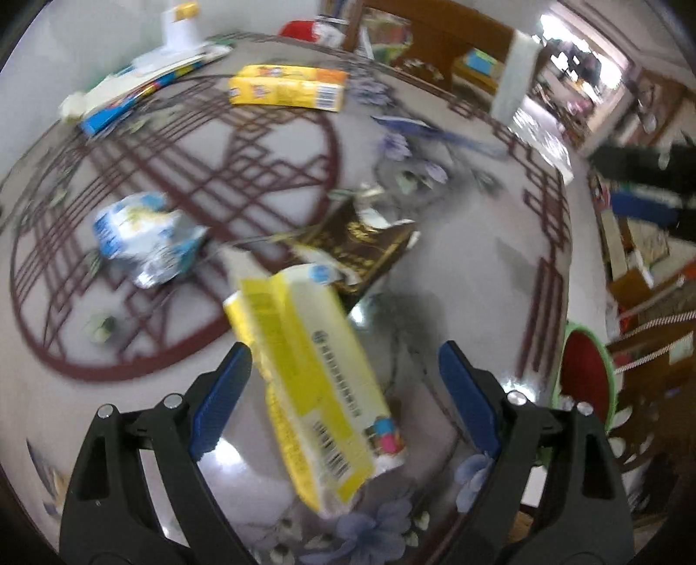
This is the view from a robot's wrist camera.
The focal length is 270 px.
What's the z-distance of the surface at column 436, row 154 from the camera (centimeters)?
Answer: about 26.7 centimeters
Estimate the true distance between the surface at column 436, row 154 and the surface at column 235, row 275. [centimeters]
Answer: about 25.4 centimeters
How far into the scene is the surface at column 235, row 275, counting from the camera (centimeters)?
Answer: about 11.0 centimeters
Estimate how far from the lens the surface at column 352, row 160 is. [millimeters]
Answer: about 234 millimeters
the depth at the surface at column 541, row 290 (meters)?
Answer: about 0.207 meters
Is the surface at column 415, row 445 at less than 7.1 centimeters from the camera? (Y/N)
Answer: N
